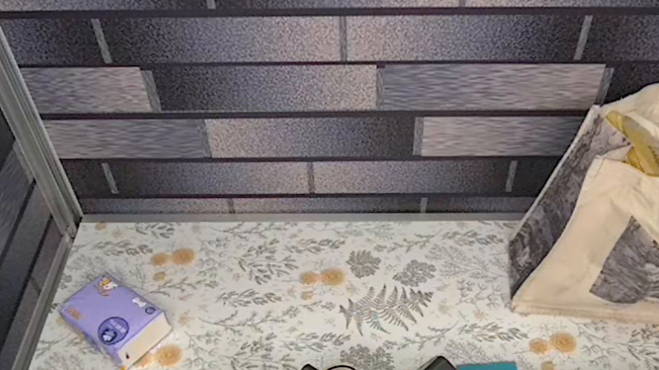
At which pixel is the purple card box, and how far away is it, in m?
(116, 321), 1.014 m
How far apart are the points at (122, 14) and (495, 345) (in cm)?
73.5
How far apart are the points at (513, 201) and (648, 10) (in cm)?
39.2
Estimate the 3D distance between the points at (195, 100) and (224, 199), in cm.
21.3
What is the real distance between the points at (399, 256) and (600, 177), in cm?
39.0
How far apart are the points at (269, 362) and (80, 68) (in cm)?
53.2
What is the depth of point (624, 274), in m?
0.97
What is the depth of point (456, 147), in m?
1.16
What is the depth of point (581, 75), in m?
1.06
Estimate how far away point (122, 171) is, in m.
1.20
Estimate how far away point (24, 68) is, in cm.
103.7
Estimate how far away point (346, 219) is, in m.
1.26
